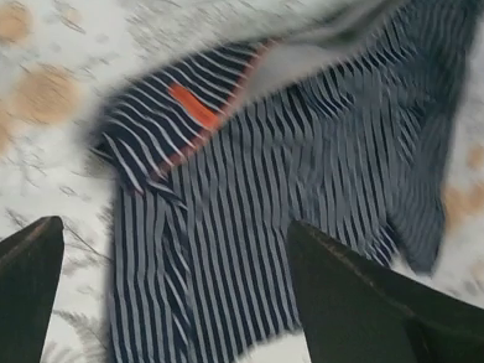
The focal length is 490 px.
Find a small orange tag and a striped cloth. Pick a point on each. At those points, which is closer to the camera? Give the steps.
Small orange tag: at (181, 94), depth ~ 26.1 cm
Striped cloth: at (332, 141), depth ~ 32.9 cm
Depths: 26.1 < 32.9
Answer: small orange tag
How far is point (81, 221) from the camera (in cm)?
26.8
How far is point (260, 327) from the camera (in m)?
0.33
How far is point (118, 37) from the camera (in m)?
0.26
